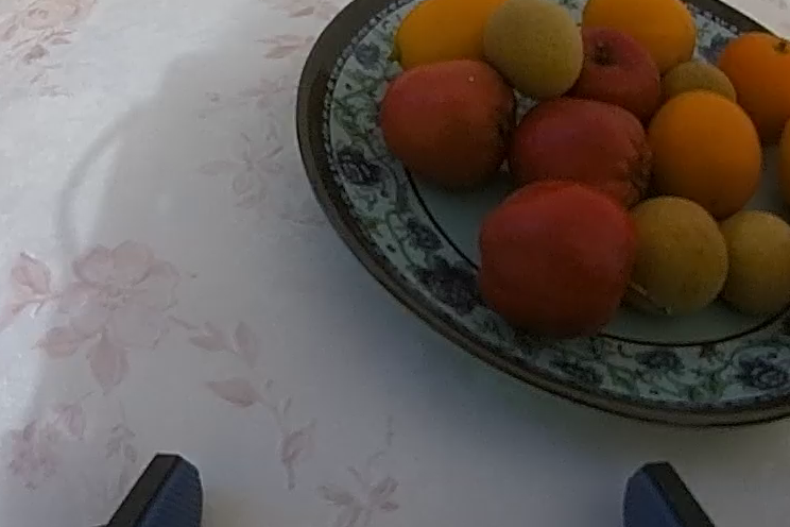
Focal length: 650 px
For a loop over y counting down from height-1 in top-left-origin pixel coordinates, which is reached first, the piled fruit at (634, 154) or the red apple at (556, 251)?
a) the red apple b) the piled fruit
a
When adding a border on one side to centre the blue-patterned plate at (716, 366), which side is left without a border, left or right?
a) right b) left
b
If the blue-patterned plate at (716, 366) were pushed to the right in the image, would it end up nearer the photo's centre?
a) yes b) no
b
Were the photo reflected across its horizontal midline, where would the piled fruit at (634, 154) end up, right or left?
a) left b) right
b
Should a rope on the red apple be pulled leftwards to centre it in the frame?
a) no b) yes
b
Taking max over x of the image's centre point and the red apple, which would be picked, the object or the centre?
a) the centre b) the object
b
